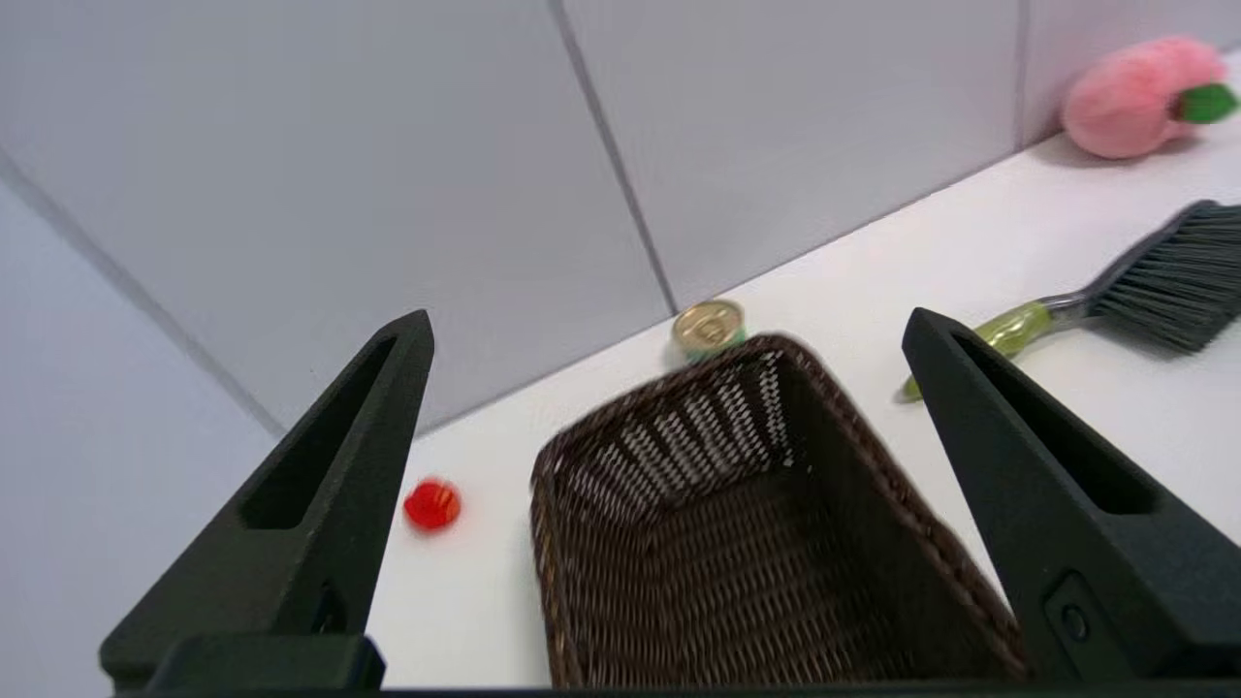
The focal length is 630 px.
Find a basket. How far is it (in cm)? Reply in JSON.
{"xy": [543, 466], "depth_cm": 41.0}
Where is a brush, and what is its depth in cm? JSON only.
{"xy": [1155, 281], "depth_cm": 44.1}
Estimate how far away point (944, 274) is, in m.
0.56
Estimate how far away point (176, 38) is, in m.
0.42
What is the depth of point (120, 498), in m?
0.43
